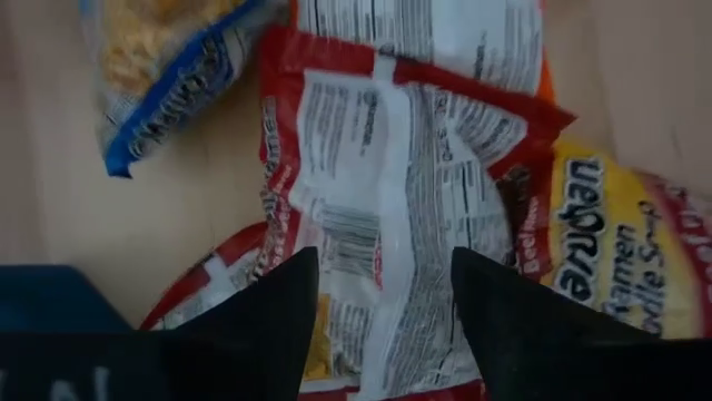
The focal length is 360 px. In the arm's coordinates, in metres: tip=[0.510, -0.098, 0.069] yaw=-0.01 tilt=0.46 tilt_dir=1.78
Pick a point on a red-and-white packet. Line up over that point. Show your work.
Red-and-white packet: pixel (389, 191)
Spot straight below the gripper: (393, 263)
Error right in the image ≈ -0.001 m
Error up in the image ≈ 0.026 m
Image right, in the arm's axes = (cos(yaw), sin(yaw)) = (cos(-0.01), sin(-0.01)) = (1.000, -0.010)
Image up, in the arm's axes = (-sin(yaw), cos(yaw)) = (0.010, 1.000)
Move = error right × image right + error up × image up = -0.001 × (1.000, -0.010) + 0.026 × (0.010, 1.000) = (-0.001, 0.026) m
New position = tip + move = (0.510, -0.098) + (-0.001, 0.026) = (0.509, -0.072) m
Length of the move = √((-0.001)² + 0.026²) = 0.026 m
Lined up already (within 0.02 m)? 0.026 ≥ 0.02, so no
